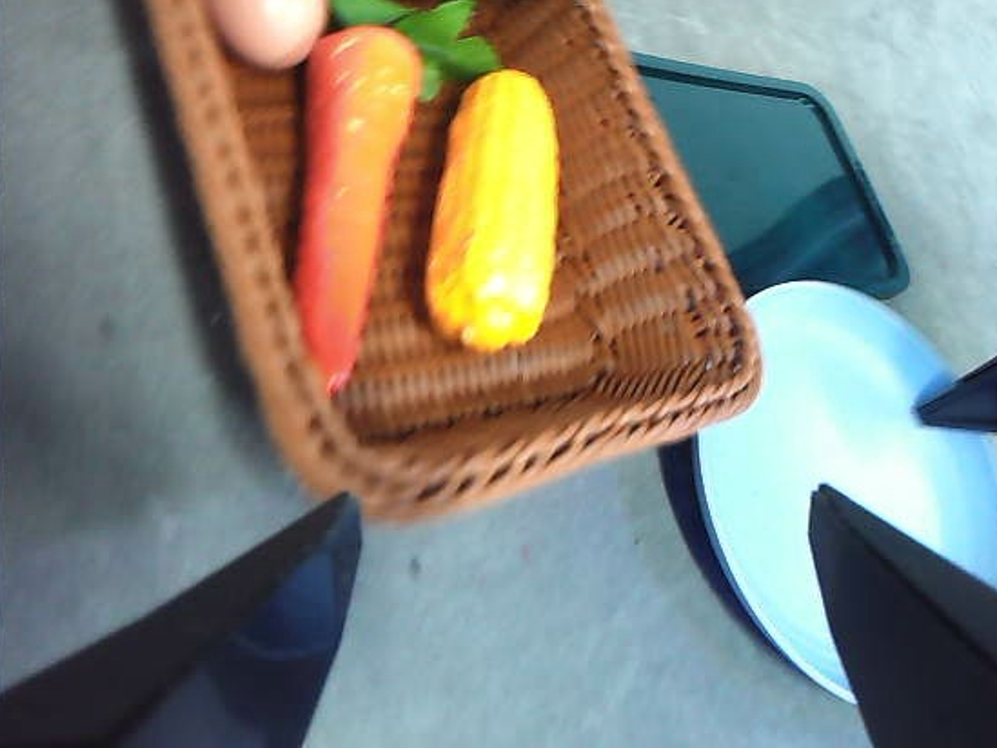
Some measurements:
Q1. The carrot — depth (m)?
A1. 0.290 metres

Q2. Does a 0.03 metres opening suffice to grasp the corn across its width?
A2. no

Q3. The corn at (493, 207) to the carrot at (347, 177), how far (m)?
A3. 0.052 metres

